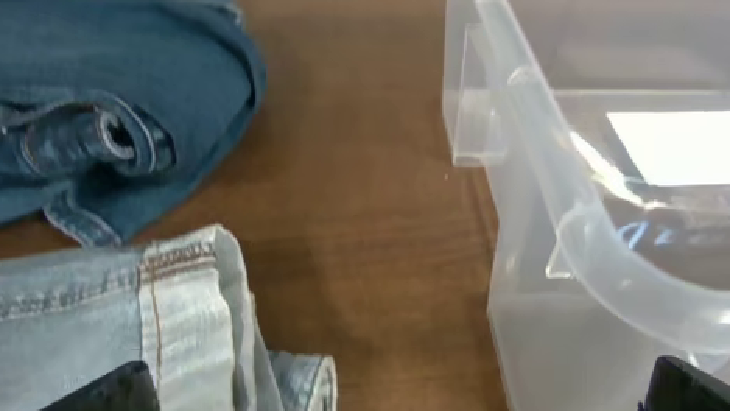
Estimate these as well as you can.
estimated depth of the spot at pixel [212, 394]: 18 centimeters
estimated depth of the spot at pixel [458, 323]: 25 centimeters
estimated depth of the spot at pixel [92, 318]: 21 centimeters
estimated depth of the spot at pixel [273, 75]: 39 centimeters
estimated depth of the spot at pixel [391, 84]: 38 centimeters
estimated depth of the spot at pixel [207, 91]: 28 centimeters
